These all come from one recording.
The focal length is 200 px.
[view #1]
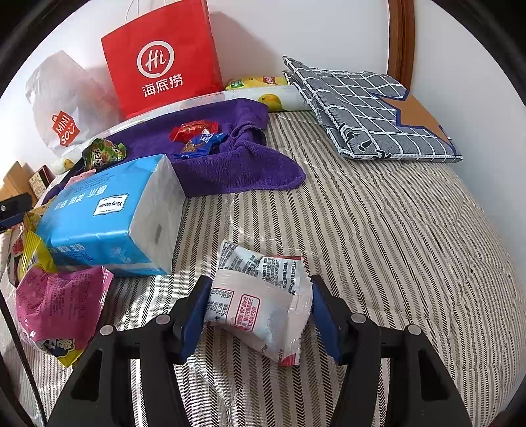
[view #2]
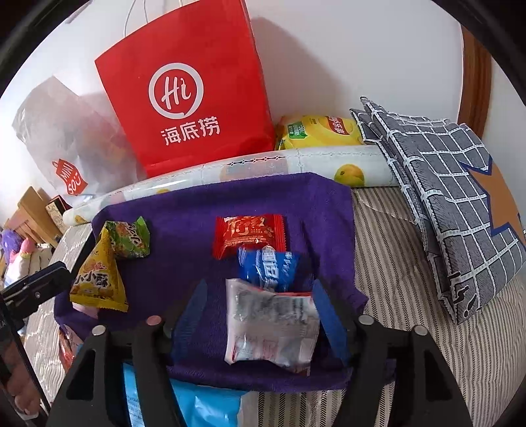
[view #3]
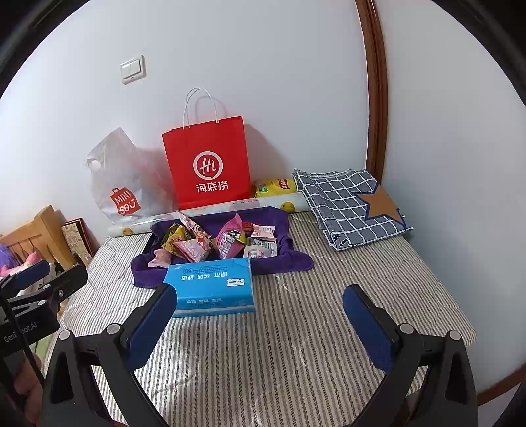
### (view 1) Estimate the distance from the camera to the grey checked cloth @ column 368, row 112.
Roughly 9.4 inches

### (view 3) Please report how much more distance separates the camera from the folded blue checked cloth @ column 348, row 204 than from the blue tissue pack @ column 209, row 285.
Roughly 8.7 inches

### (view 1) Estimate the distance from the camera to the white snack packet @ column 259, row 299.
Roughly 4.0 inches

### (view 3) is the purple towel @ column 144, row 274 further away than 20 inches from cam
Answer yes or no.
No

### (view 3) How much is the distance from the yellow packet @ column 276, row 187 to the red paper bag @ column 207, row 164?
Roughly 8.8 inches

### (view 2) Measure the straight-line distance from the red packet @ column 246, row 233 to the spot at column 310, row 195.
Roughly 3.1 inches

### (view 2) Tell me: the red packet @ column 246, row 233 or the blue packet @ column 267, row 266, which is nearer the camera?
The blue packet

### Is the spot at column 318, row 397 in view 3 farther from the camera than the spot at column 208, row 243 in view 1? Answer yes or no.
Yes

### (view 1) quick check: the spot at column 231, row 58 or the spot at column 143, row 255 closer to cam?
The spot at column 143, row 255

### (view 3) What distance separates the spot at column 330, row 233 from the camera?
Roughly 17.0 inches

